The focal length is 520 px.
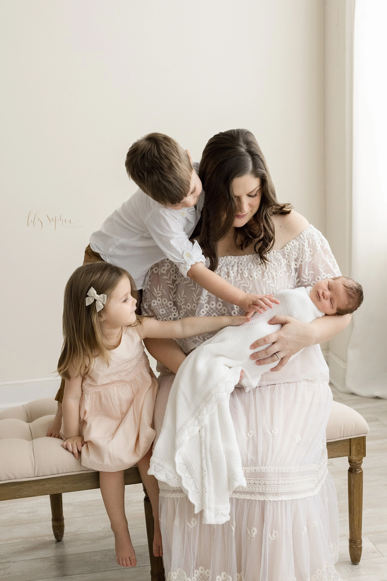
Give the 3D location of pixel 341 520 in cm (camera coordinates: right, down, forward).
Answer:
(58, 90, 201)

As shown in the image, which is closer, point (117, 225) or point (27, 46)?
point (117, 225)

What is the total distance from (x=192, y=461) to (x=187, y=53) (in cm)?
254

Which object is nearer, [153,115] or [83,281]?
[83,281]

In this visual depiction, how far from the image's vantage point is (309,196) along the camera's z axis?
11.1 feet

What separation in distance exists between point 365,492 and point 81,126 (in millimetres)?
2449

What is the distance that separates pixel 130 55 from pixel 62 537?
255 cm

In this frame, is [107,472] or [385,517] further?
[385,517]

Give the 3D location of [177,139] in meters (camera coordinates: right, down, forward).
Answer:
(-0.10, -0.93, 3.20)

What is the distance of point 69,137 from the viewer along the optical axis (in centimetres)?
305

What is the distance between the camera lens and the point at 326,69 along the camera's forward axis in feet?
10.5

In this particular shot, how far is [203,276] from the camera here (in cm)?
153

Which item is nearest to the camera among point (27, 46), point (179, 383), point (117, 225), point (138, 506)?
point (179, 383)

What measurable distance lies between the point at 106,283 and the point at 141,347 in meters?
0.26

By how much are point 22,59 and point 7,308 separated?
4.75 feet

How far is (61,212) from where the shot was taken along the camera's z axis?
3.11m

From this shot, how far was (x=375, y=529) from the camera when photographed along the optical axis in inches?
76.0

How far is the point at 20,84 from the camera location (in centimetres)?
296

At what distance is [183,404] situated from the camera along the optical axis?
1409 mm

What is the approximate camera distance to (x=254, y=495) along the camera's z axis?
136 centimetres

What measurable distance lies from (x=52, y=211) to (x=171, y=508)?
215 cm

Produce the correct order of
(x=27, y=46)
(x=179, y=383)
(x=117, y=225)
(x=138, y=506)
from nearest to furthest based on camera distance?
(x=179, y=383), (x=117, y=225), (x=138, y=506), (x=27, y=46)

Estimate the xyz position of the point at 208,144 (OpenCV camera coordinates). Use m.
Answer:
(0.05, -0.46, 1.62)
